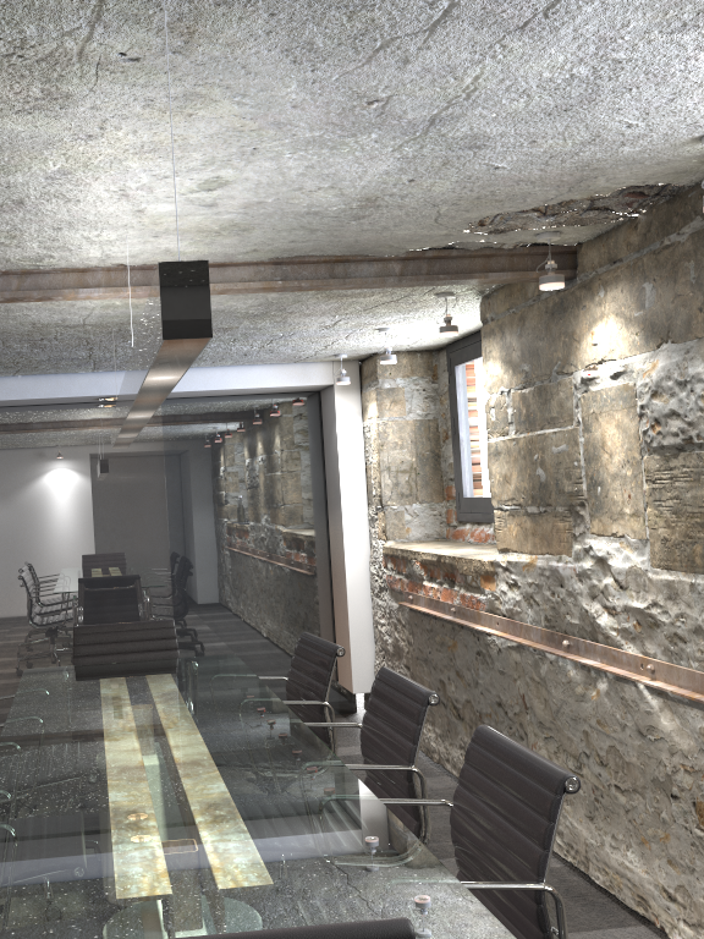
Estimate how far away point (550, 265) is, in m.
3.338
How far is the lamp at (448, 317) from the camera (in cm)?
434.1
